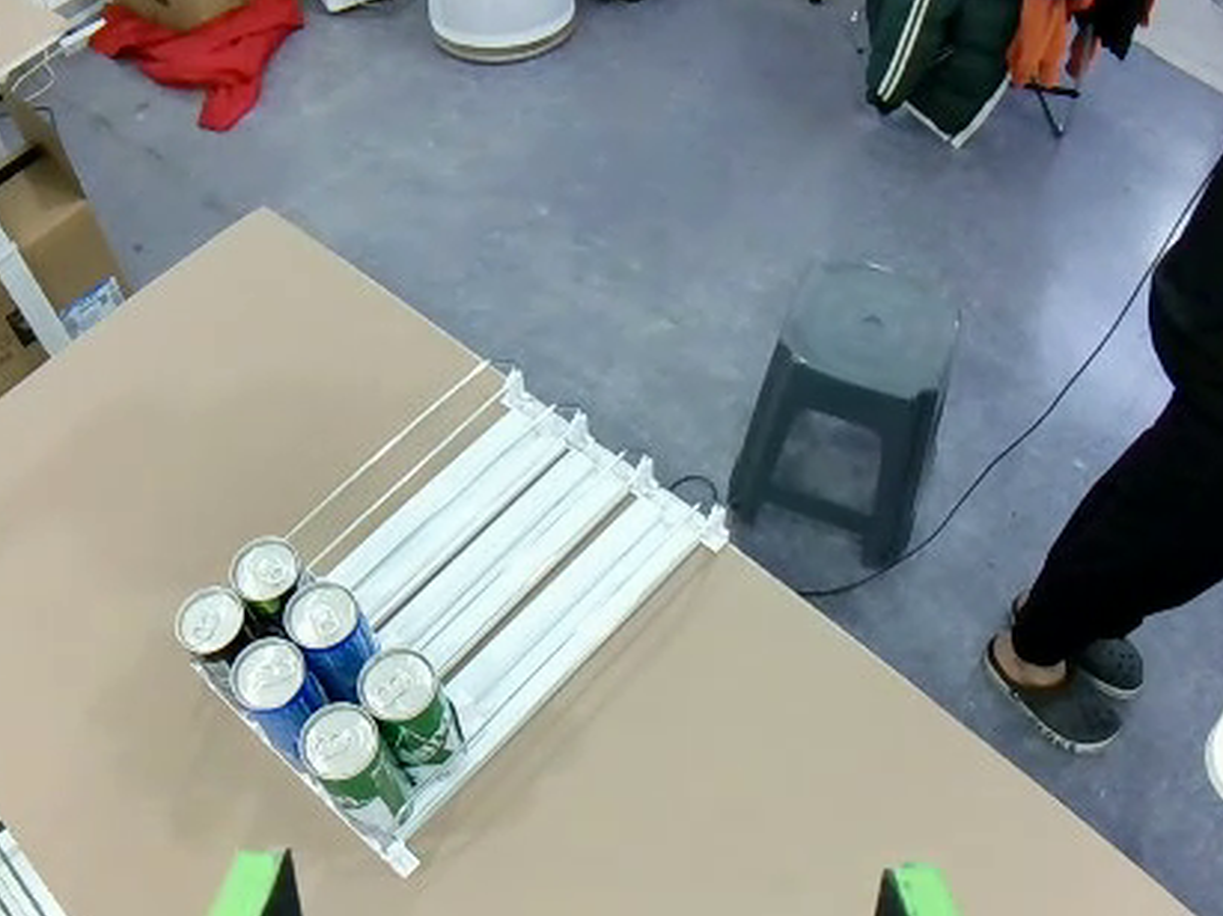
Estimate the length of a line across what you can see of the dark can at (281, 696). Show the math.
Actual span ≈ 4.8 cm
Edge pixels: (256, 720), (309, 672)
Apparent span = √((309 − 256)² + (720 − 672)²) = 72 px
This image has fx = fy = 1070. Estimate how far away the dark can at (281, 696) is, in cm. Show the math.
Distance = focal length × actual span ÷ apparent span = 1070 × 4.8 ÷ 72 = 71.3 cm
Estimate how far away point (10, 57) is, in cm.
146.4
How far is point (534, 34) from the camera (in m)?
2.51
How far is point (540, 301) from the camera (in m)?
2.19
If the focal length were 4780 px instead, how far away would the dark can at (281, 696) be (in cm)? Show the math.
Distance = focal length × actual span ÷ apparent span = 4780 × 4.8 ÷ 72 = 318.7 cm
